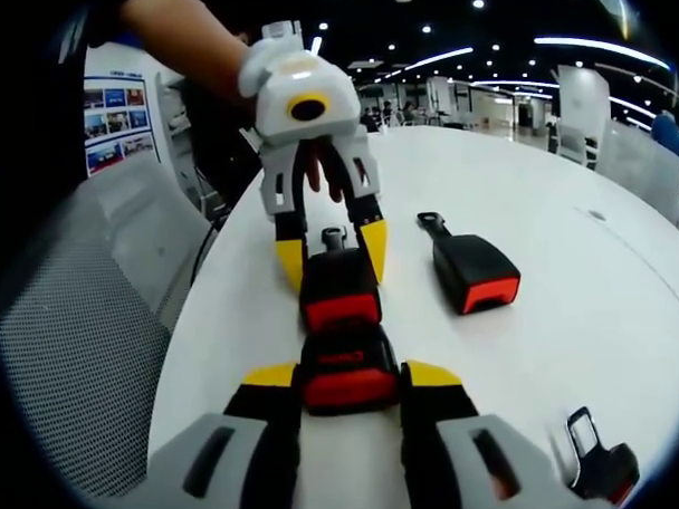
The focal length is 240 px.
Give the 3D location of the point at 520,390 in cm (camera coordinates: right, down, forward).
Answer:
(10.3, 7.7, 8.8)

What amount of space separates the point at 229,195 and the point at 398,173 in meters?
0.899

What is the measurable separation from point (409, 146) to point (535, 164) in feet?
1.333

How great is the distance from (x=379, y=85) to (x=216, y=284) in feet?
21.692

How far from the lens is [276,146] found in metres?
0.173

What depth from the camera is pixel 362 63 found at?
15.018 feet

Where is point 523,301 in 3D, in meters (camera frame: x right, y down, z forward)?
(0.141, 0.035, 0.138)

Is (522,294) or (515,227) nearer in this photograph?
(522,294)

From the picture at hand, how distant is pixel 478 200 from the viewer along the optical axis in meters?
0.290

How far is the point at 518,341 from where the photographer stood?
114 millimetres

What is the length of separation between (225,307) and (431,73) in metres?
6.633

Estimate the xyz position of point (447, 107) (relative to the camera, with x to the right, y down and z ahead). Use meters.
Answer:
(2.615, -3.637, 4.551)

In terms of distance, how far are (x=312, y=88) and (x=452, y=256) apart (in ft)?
0.486

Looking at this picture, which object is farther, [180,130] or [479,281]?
[180,130]

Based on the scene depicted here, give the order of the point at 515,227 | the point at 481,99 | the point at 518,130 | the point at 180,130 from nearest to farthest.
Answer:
the point at 515,227 → the point at 180,130 → the point at 518,130 → the point at 481,99

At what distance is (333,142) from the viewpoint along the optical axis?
175mm

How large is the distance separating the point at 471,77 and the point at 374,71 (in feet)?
8.286

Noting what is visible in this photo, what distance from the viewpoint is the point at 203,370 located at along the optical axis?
5.38 inches

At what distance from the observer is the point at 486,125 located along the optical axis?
4.259 metres

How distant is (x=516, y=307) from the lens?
136mm

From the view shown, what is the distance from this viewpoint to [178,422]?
99mm

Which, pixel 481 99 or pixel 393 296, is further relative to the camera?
pixel 481 99

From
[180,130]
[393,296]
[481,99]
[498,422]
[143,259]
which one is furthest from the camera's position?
[481,99]
